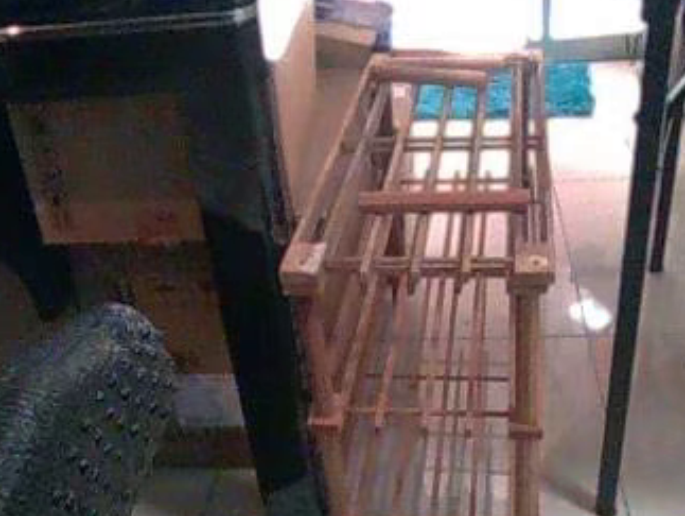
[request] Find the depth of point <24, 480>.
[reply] 2.7 inches.
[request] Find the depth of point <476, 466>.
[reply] 42.0 inches.
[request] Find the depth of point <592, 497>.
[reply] 40.3 inches.
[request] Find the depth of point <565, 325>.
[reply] 51.0 inches.
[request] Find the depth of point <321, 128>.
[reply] 41.6 inches.
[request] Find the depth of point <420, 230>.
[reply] 31.5 inches.
